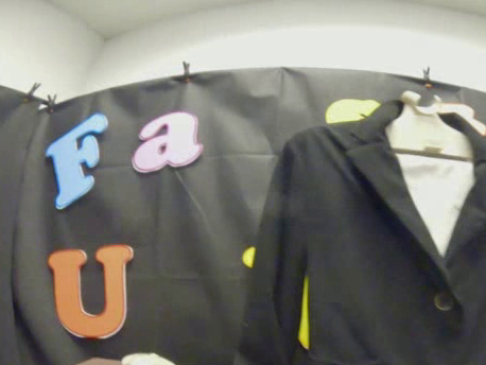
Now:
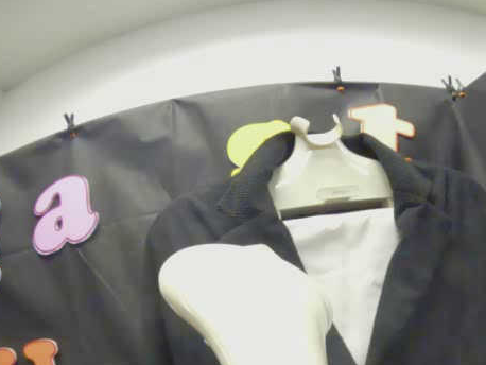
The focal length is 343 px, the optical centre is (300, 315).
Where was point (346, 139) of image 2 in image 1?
[441, 115]
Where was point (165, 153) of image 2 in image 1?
[270, 108]
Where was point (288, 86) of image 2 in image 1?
[383, 75]
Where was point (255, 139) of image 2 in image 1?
[354, 110]
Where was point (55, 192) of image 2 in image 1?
[164, 123]
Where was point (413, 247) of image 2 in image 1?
[484, 187]
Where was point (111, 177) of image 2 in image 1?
[219, 119]
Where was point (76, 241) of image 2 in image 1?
[177, 165]
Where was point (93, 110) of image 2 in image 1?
[205, 65]
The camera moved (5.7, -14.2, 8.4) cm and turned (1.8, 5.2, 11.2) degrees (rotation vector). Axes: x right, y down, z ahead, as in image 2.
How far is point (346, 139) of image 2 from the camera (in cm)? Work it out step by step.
Match in image 1: (441, 115)
Lens distortion: too large to triangulate
Depth: about 35.1 cm
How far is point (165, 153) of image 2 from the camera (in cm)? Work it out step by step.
Match in image 1: (270, 108)
Lens distortion: too large to triangulate
Depth: about 68.1 cm
